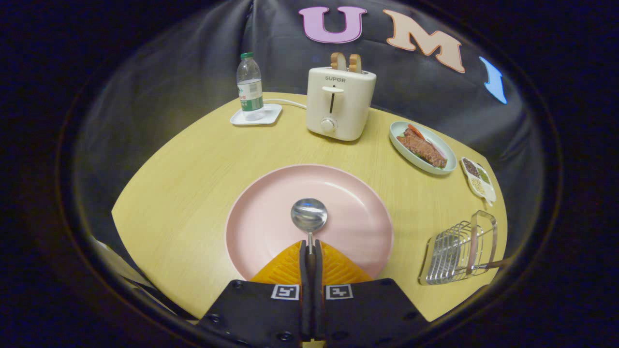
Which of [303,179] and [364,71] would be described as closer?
[303,179]

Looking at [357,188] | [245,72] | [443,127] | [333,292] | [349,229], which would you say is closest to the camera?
[333,292]

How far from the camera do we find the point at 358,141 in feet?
1.117

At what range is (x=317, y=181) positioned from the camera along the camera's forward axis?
0.805ft

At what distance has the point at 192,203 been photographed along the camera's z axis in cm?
21.3

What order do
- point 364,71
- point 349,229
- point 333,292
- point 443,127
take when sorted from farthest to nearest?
point 443,127
point 364,71
point 349,229
point 333,292

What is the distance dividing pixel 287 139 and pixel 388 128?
29.0cm

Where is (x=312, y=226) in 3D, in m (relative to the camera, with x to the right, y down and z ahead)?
(-0.001, 0.064, 0.184)

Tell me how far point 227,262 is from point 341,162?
0.270m

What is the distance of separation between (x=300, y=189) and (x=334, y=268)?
6.15 inches

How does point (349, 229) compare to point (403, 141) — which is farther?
point (403, 141)

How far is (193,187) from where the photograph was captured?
23.5cm

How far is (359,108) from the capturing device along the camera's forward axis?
0.842 feet

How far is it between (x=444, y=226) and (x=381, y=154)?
8.54 inches

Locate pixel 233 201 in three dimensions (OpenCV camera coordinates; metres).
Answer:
(-0.125, 0.038, 0.226)

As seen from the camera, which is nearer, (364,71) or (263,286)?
(263,286)

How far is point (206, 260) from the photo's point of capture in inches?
6.13

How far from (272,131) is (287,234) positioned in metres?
0.278

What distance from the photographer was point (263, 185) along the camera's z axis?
221 millimetres

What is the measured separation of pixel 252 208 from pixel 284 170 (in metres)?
0.079

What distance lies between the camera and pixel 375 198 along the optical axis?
0.682 feet

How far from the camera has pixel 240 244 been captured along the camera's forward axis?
6.54 inches

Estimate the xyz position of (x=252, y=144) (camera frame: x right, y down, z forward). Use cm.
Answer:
(-13.3, -8.9, 32.2)
